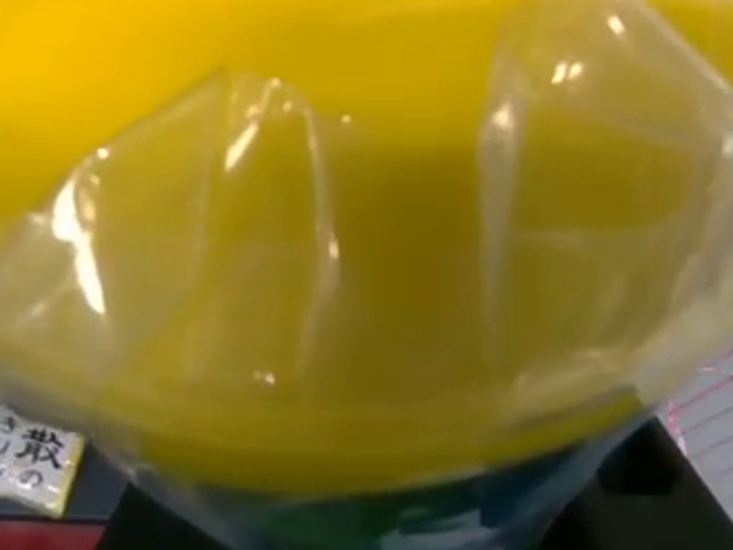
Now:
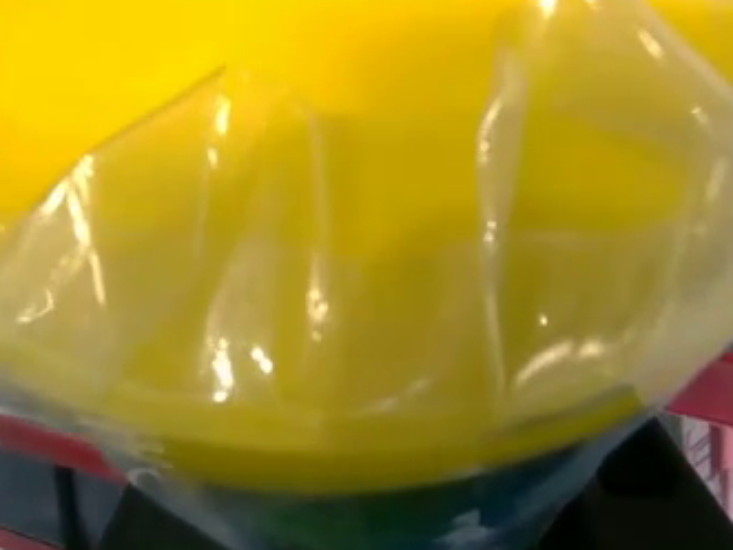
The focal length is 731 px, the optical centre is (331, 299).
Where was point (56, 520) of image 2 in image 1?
out of view
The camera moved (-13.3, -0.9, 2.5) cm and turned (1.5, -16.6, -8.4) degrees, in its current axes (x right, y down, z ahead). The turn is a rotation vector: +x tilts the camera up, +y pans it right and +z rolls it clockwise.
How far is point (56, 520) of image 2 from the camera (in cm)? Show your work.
In image 1: out of view, so can't triangulate
Depth: about 111.1 cm
